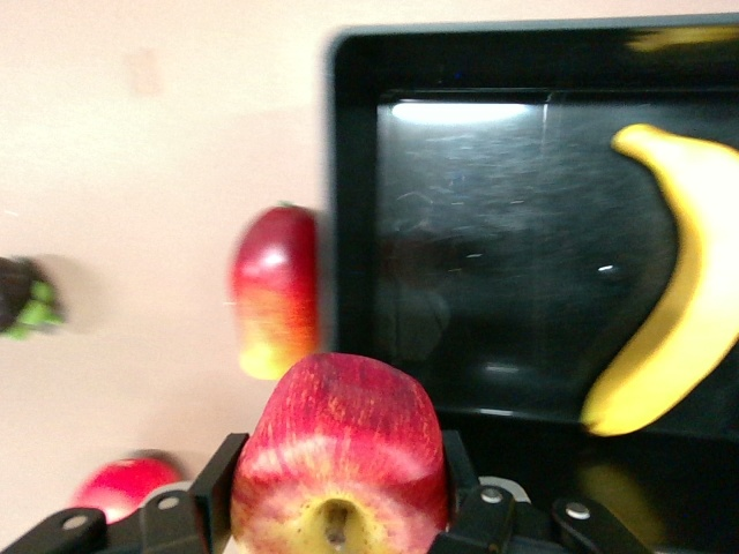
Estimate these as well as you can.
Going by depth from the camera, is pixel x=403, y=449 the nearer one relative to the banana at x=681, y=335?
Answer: yes
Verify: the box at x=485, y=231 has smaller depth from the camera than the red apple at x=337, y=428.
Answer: no
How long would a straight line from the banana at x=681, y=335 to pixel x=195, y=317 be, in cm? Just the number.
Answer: 32.9
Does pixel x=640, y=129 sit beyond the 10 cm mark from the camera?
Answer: yes
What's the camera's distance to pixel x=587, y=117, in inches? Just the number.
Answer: 10.4
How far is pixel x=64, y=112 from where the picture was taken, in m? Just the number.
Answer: 0.326
